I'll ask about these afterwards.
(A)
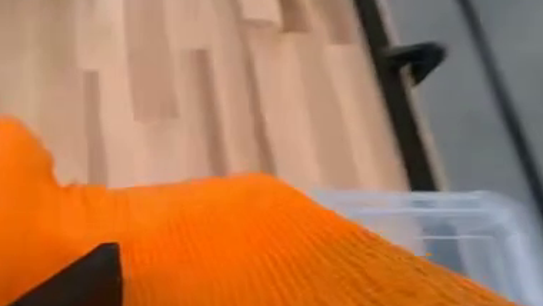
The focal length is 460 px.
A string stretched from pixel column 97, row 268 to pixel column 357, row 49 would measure 507 mm.
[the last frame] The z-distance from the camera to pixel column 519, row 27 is 2016 mm.
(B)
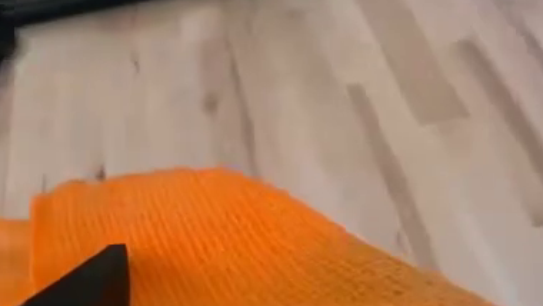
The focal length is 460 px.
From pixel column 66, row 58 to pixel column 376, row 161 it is 315 mm.
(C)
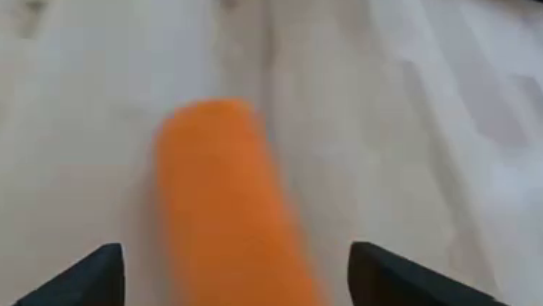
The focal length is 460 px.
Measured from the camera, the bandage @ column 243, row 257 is 140 mm away.
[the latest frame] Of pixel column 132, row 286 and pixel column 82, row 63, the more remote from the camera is pixel column 82, row 63.
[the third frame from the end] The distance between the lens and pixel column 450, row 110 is 1715 mm.
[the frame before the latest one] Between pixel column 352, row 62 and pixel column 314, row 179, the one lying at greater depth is pixel column 352, row 62.
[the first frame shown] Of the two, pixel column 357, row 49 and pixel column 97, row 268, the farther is pixel column 357, row 49.
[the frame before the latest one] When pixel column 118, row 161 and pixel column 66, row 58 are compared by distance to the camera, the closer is pixel column 118, row 161.
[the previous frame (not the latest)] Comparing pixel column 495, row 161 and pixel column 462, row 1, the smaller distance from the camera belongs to pixel column 495, row 161.
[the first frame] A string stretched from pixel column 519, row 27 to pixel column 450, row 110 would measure 573 mm.
